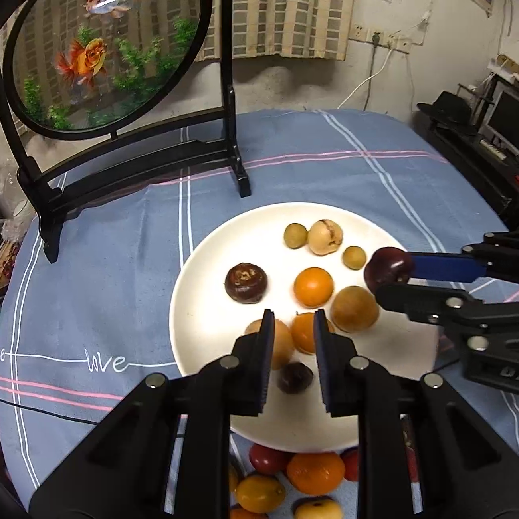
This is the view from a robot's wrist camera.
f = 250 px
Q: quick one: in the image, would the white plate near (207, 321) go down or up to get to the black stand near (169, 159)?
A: up
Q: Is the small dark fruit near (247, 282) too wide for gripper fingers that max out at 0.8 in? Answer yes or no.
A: Yes.
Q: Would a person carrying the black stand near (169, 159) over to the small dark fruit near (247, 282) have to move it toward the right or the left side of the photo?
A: right
